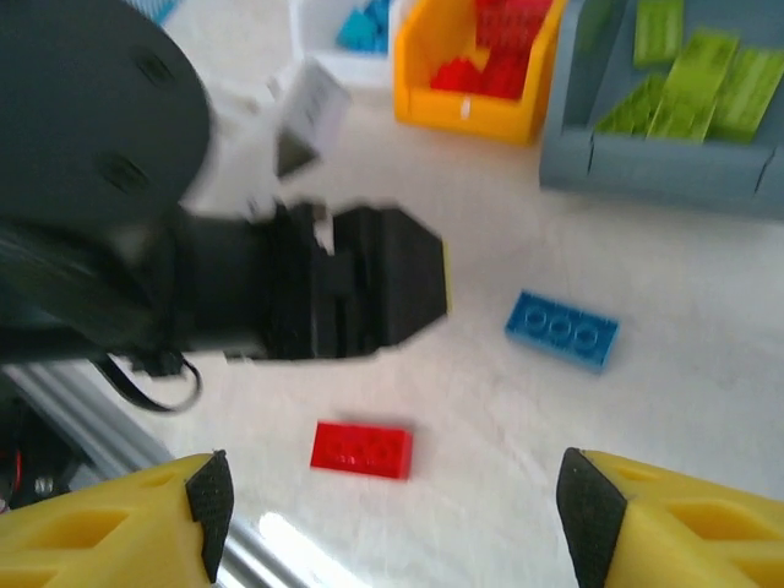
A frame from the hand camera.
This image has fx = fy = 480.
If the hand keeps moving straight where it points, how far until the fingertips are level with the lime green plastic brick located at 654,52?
Looking down the gripper's axis, the fingertips are behind the lime green plastic brick located at 654,52 by 346 mm.
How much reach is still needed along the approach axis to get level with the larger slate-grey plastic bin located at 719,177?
Along where the gripper points, the separation between its tips and the larger slate-grey plastic bin is 209 mm.
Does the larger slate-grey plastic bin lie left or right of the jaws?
The larger slate-grey plastic bin is positioned to the gripper's right.
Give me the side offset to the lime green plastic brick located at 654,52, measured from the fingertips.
The arm's lateral step to align the jaws with the lime green plastic brick located at 654,52 is 204 mm right.
